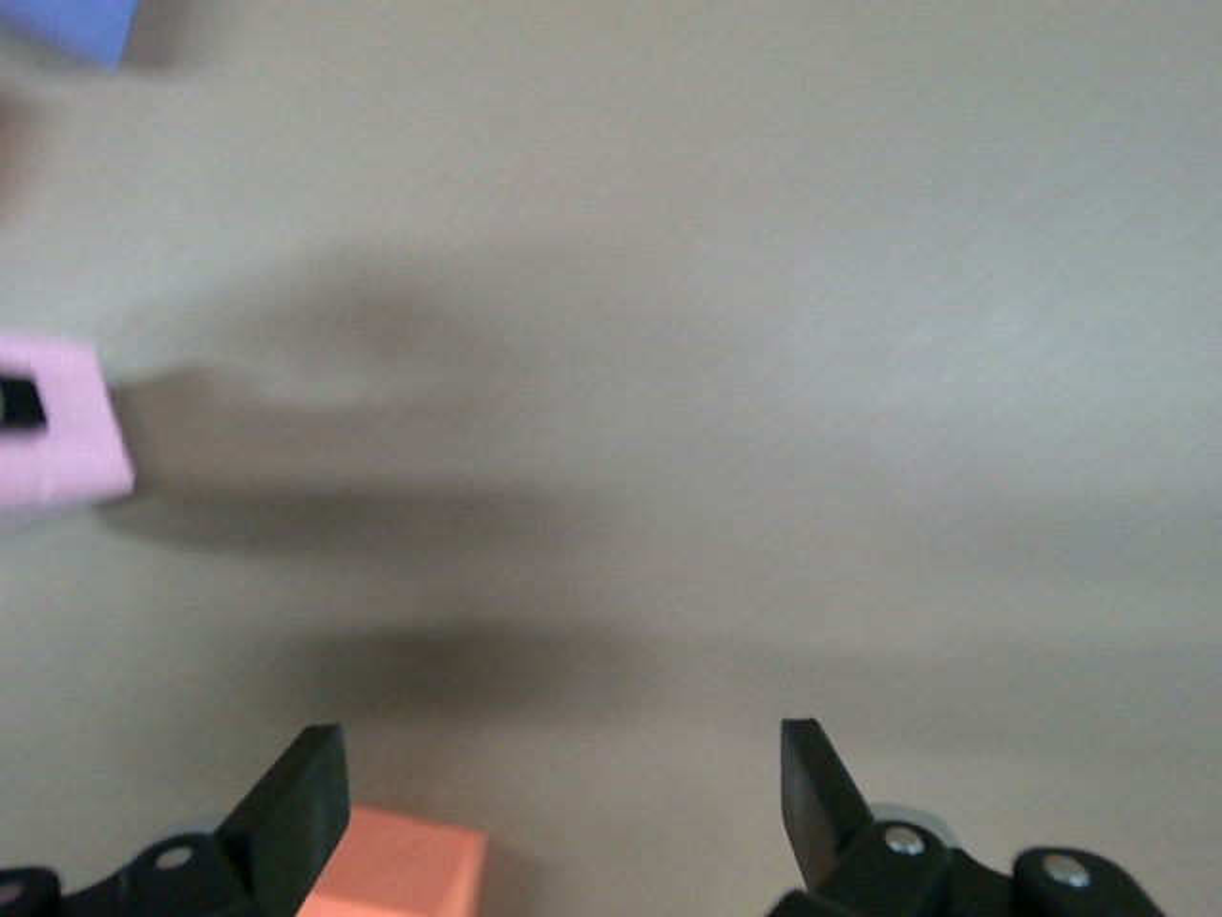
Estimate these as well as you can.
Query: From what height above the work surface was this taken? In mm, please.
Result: The camera is at 306 millimeters.
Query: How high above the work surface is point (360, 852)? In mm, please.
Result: It's 29 millimeters up.
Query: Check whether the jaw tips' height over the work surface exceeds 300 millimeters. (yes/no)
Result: No
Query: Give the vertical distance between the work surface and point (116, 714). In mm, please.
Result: Its height is 0 millimeters.
